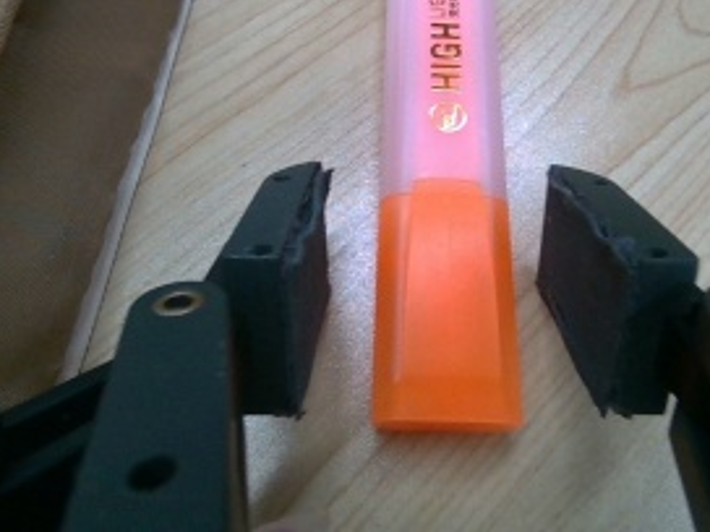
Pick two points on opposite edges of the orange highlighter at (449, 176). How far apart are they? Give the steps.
True size ≈ 2.3 cm
Edge pixels: (382, 176), (505, 176)
Size in pixels = 505 - 382 = 123 px
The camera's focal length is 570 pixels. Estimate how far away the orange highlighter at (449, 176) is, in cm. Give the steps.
Distance = focal length · true size / size in pixels = 570 · 2.3 / 123 = 10.7 cm
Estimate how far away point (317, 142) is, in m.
0.12
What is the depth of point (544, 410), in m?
0.10
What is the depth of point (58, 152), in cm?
9.8
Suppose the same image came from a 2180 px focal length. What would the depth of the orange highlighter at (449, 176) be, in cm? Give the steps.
Distance = focal length · true size / size in pixels = 2180 · 2.3 / 123 = 40.8 cm
